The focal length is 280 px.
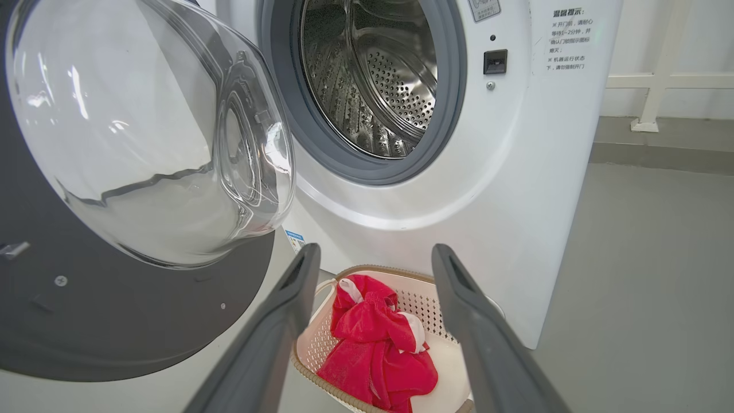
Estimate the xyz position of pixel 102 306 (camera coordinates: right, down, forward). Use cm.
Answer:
(-19.4, 7.5, 19.9)

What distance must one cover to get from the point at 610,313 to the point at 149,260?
70.6cm

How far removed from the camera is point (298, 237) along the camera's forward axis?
2.313 feet

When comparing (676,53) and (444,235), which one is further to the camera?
(676,53)

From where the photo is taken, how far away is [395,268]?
1.761 ft

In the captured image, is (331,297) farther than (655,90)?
No

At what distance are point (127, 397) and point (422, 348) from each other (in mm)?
613

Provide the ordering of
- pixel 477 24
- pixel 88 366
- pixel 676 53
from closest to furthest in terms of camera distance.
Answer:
1. pixel 88 366
2. pixel 477 24
3. pixel 676 53

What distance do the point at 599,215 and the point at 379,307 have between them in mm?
652

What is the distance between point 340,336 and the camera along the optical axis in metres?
0.496

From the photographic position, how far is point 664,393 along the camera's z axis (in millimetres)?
382

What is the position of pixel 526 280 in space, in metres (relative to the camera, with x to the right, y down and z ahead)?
(0.222, 0.106, 0.388)

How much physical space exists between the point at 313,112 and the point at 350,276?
0.317 meters

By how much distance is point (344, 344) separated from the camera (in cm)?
46.9

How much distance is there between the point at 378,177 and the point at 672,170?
92.4 centimetres

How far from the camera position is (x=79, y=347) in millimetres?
182

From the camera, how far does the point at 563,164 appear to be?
28.0cm

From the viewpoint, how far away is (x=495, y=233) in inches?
14.66

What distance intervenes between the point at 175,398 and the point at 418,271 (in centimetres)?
53.7

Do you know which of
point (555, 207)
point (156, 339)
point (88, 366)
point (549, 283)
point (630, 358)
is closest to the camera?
point (88, 366)

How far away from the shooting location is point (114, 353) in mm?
202

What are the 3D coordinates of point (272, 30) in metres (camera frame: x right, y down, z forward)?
(-0.141, -0.262, 0.418)

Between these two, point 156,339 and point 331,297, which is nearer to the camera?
point 156,339
